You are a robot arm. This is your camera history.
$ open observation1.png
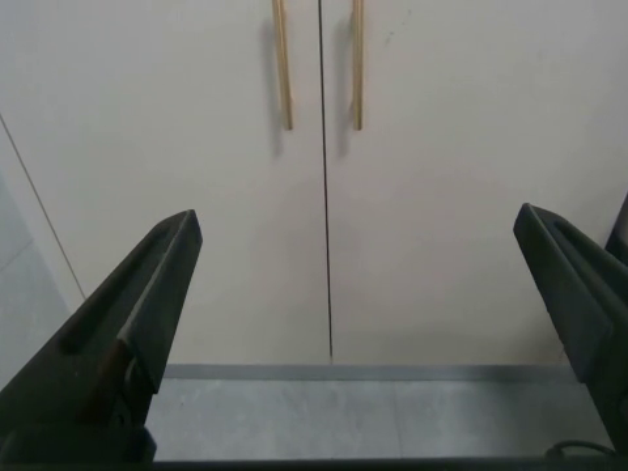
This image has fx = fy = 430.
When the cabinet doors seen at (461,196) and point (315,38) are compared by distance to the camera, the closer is point (315,38).
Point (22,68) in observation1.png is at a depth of 49.2 centimeters.
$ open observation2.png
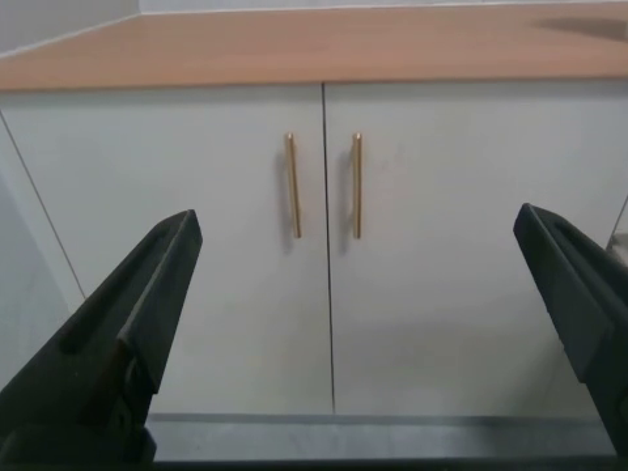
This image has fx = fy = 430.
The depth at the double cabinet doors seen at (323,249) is 61.3 centimeters.
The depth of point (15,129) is 53.4 centimeters.
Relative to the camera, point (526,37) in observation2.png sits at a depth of 57.1 centimeters.
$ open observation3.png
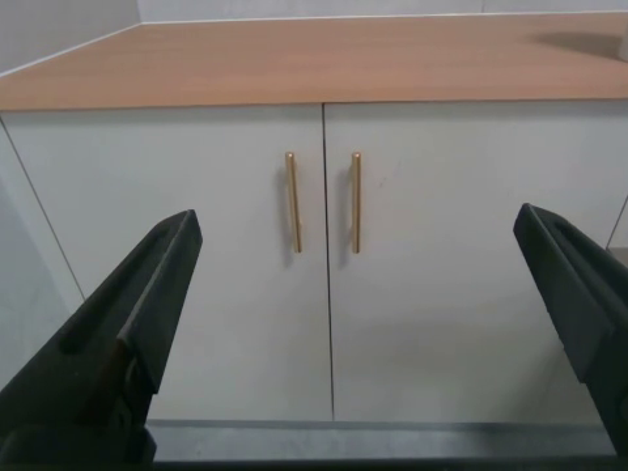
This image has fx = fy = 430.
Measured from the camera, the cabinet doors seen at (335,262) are 62.4 centimeters away.
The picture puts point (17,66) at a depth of 60.6 centimeters.
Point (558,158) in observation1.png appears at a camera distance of 51.8 centimeters.
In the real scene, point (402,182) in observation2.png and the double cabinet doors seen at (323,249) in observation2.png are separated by 14.8 centimeters, point to point.
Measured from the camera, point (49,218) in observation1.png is 60.6 centimeters away.
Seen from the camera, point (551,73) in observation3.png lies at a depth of 49.2 centimeters.
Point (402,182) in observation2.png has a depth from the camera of 54.6 centimeters.
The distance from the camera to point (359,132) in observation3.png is 50.6 centimeters.
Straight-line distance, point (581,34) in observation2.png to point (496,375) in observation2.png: 56.4 centimeters.
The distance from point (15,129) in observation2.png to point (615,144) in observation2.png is 73.3 centimeters.
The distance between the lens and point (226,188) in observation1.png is 56.4 centimeters.
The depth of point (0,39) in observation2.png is 57.8 centimeters.
